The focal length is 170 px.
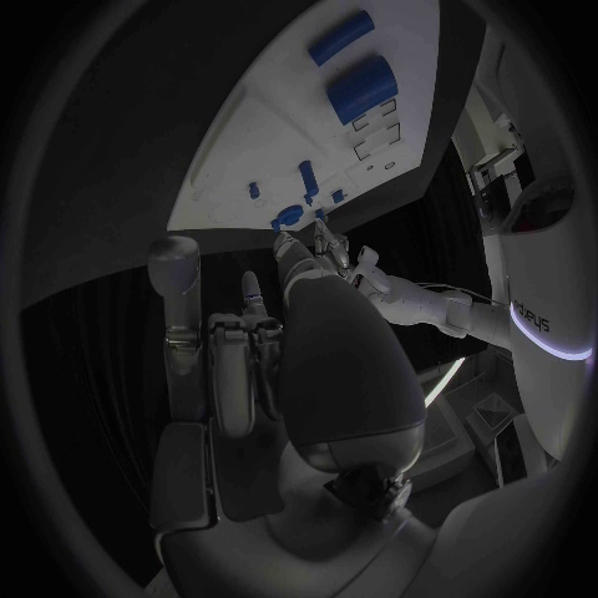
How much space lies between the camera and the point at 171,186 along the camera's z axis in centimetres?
16.2

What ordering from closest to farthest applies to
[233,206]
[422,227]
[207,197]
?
[207,197], [233,206], [422,227]

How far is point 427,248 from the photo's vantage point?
1.051 m

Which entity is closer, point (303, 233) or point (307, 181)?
point (307, 181)

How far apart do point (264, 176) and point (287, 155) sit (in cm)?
4.0

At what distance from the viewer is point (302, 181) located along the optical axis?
0.244m

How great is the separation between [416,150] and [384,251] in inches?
36.01

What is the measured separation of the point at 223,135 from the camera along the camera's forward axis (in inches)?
4.60

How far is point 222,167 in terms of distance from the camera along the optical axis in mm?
153

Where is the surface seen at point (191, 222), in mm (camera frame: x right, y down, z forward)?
(-175, -103, 242)

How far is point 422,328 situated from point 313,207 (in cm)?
124.2

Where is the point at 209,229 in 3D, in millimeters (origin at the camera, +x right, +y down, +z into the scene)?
(-170, -110, 302)

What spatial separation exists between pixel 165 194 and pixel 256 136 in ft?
0.459

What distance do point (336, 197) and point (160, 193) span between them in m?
0.320

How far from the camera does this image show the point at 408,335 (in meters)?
1.112

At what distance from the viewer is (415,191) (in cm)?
46.6

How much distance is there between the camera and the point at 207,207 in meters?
0.227

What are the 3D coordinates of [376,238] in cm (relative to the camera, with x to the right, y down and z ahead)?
(57.0, -33.0, 105.3)

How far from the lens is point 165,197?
17.2cm

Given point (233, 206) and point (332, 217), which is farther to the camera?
point (332, 217)

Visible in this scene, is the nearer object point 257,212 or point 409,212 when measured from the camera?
point 257,212

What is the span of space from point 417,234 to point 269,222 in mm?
1261

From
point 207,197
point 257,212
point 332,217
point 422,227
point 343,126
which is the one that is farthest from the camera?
point 422,227
